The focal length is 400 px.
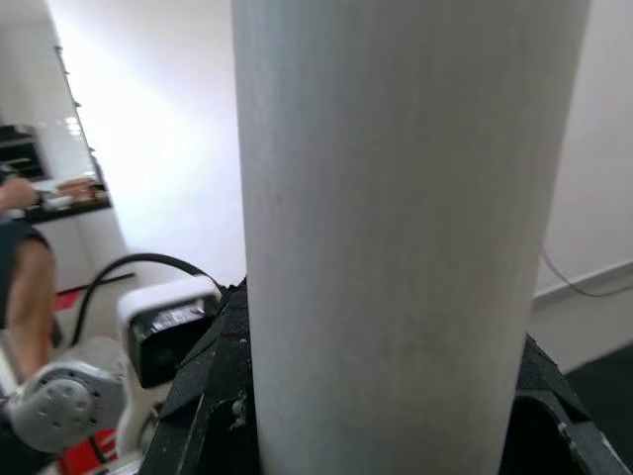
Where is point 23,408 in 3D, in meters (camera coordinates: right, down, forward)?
(-0.193, 0.115, 0.261)

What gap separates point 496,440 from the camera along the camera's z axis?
0.061m

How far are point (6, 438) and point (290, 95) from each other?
1.105ft

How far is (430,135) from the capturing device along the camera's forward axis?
0.155ft

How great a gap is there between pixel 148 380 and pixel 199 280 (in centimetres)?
5.4

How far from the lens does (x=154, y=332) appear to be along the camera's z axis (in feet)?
0.564

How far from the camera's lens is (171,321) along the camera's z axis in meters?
0.177

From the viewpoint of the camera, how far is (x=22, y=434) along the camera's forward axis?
0.867 feet

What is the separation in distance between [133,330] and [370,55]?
0.165 m

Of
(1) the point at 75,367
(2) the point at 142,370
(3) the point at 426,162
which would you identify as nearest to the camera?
(3) the point at 426,162

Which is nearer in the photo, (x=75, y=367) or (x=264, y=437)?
(x=264, y=437)

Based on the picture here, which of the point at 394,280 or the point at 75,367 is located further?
the point at 75,367

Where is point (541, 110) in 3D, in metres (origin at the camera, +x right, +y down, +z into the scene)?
(0.027, -0.015, 0.048)

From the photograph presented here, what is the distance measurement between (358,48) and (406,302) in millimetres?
32

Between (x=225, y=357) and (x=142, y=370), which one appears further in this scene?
(x=142, y=370)

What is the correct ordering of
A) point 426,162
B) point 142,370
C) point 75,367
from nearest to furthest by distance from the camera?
point 426,162
point 142,370
point 75,367

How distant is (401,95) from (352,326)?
30mm

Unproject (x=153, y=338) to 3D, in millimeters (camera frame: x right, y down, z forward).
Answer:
(-71, 46, 173)

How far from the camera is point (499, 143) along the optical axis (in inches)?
1.89

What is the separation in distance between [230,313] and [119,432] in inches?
7.23

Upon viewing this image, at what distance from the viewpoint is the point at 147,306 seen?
17.9cm

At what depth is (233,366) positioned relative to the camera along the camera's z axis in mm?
66

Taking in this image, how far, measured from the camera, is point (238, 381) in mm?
64
